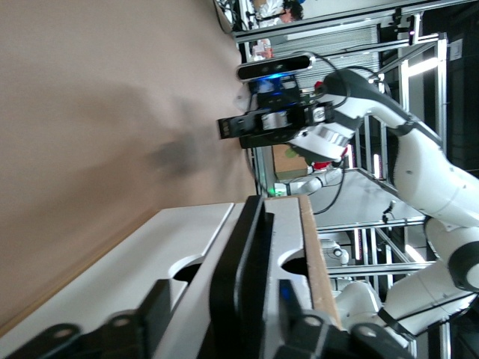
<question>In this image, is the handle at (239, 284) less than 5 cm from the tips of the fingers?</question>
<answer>Yes.</answer>
